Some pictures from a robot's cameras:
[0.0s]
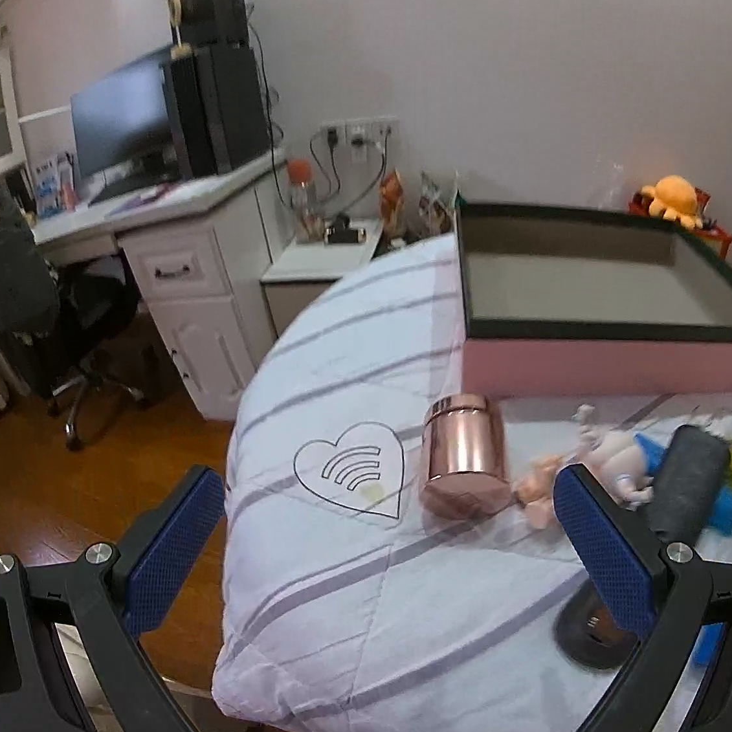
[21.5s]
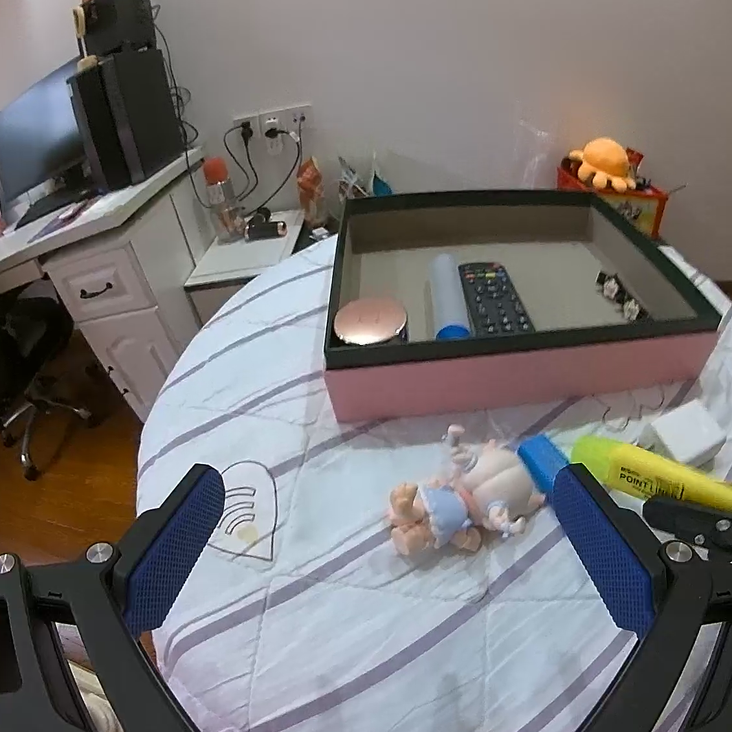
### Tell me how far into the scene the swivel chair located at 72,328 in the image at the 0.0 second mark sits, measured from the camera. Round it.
39 inches

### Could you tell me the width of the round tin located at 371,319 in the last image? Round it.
2 inches

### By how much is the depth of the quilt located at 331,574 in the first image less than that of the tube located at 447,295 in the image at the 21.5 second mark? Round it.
5 inches

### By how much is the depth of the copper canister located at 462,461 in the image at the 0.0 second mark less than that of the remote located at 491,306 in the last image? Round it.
5 inches

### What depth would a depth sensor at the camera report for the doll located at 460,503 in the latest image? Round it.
7 inches

